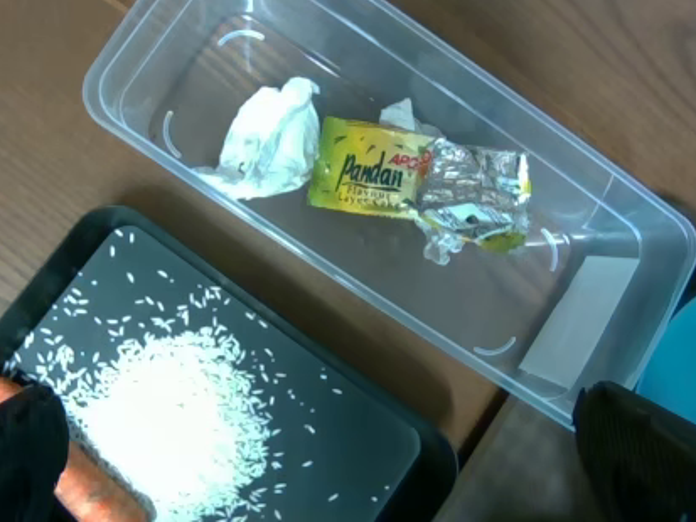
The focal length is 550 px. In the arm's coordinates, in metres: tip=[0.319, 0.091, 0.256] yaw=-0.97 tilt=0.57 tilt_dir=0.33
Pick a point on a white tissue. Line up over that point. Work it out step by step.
White tissue: at (270, 143)
Going straight down, the gripper lands at: (246, 307)
Offset right in the picture ≈ 0.011 m
Offset up in the picture ≈ 0.099 m
Picture right, in the arm's axes = (cos(yaw), sin(yaw)) = (cos(-0.97), sin(-0.97)) = (0.565, -0.825)
Picture up, in the arm's axes = (-sin(yaw), cos(yaw)) = (0.825, 0.565)
Move = offset right * picture right + offset up * picture up = 0.011 * (0.565, -0.825) + 0.099 * (0.825, 0.565) = (0.088, 0.047) m
Goal = tip + move = (0.319, 0.091) + (0.088, 0.047) = (0.407, 0.138) m
Length of the move = sqrt(0.088^2 + 0.047^2) = 0.100 m
Lined up before moving (within 0.02 m)? 0.100 >= 0.02, so no
